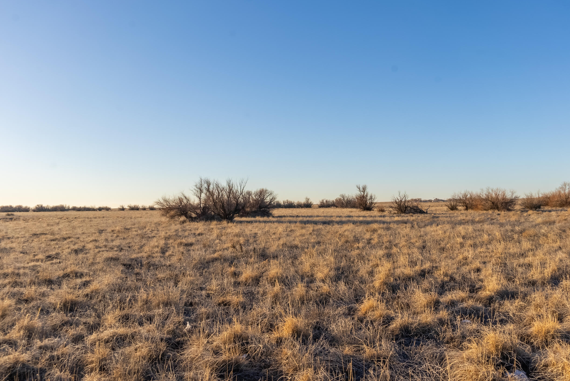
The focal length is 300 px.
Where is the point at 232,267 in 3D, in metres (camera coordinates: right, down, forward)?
(-1.34, 2.04, 7.92)

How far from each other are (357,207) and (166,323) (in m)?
40.0

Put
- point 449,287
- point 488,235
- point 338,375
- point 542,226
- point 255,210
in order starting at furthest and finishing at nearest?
point 255,210
point 542,226
point 488,235
point 449,287
point 338,375

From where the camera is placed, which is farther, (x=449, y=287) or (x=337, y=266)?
(x=337, y=266)

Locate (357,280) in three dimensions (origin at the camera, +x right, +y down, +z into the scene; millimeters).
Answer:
(1598, 1987, 6443)

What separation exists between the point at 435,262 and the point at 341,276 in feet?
9.13

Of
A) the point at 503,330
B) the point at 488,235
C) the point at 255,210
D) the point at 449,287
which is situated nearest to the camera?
the point at 503,330

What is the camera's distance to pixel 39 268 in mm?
8396

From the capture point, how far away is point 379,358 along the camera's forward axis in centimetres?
343

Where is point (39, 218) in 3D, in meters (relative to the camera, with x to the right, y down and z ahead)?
(-26.18, 3.15, 33.82)

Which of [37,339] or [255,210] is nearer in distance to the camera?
[37,339]

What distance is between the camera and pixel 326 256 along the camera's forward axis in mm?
8844

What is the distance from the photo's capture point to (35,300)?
5.82 m

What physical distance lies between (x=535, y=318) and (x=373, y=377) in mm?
2816

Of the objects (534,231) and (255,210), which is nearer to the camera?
(534,231)

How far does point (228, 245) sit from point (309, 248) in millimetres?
3026

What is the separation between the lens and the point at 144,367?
330 centimetres

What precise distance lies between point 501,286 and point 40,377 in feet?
23.4

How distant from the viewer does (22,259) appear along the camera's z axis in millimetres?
9646

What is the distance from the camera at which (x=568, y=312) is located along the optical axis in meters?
4.16

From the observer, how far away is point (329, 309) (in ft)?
15.9

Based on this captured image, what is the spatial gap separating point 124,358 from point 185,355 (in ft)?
2.14

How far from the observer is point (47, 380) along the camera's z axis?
3.17 meters
